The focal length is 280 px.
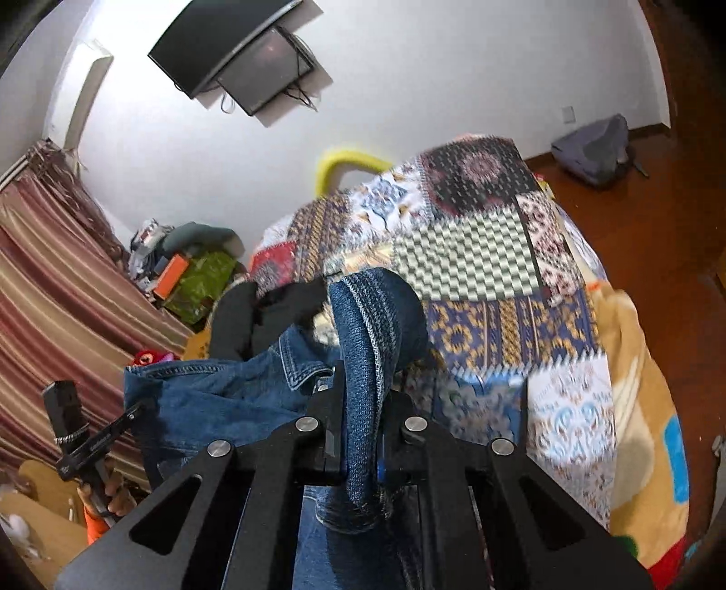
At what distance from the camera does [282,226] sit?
0.771 metres

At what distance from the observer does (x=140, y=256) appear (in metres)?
1.463

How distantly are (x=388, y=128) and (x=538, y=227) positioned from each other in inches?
40.21

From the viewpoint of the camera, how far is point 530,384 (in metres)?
0.249

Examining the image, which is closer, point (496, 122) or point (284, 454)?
point (284, 454)

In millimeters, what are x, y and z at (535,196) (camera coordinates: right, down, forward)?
(354, -204, 439)

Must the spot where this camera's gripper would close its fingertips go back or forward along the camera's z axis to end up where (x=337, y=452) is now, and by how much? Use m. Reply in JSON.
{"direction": "back", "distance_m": 0.060}

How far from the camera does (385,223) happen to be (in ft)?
1.924

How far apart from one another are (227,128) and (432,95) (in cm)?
102.7

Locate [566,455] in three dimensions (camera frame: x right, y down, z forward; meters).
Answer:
(0.186, 0.136, 0.165)

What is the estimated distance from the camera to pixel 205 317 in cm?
170.4

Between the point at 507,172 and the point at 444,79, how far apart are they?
825mm

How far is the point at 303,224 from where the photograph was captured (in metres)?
0.734

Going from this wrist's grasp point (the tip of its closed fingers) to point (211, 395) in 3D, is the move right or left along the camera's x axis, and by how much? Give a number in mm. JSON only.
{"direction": "left", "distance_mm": 99}

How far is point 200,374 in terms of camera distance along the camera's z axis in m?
0.181

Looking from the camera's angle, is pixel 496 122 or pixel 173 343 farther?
pixel 173 343

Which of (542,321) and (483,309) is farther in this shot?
(483,309)

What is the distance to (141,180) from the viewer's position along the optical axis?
4.426ft

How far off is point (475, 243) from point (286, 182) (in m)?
1.245

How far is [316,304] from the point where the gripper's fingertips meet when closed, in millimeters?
395

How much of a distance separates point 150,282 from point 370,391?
2.038m

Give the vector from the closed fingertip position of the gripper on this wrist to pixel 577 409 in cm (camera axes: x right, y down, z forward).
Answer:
(20.9, 6.6, 5.7)

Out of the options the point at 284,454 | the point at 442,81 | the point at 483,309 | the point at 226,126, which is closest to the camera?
the point at 284,454

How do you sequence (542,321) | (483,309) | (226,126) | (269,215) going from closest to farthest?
(542,321) < (483,309) < (226,126) < (269,215)

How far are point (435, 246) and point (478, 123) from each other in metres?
1.033

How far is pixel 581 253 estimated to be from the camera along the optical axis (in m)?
0.408

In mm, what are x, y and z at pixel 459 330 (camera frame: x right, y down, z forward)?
(147, 41, 374)
